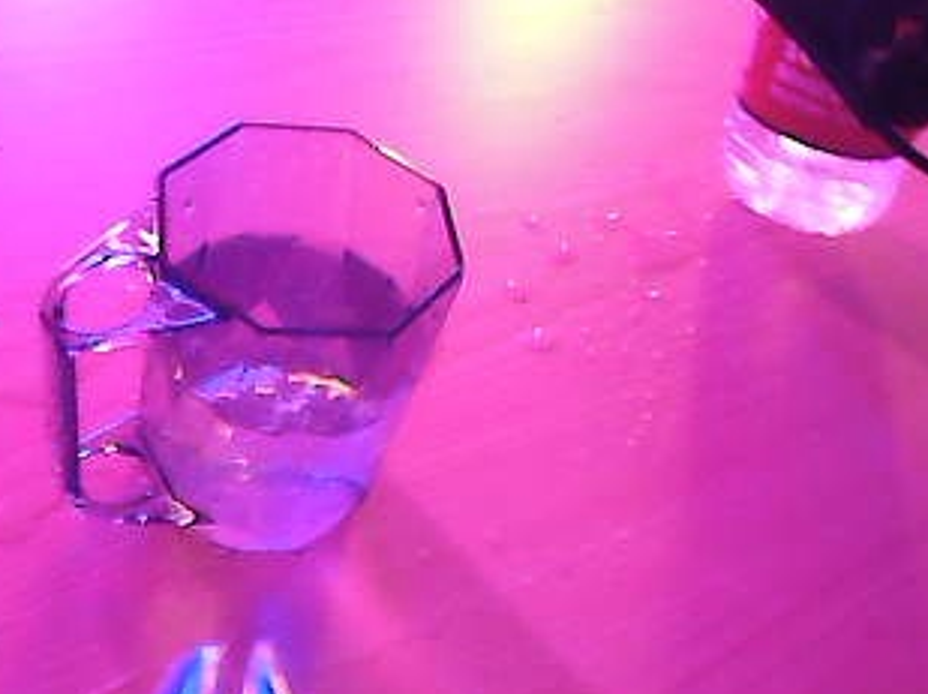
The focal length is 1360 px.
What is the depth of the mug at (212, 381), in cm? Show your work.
Real size ~ 12.2 cm
Edges: (150, 521), (326, 126)
Size in pixels = sqrt((326 - 150)**2 + (521 - 126)**2) = 432 px
Depth = focal length * real size / size in pixels = 1360 * 12.2 / 432 = 38.4 cm
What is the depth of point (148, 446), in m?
0.38
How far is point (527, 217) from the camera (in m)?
0.53
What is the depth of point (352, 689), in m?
0.36
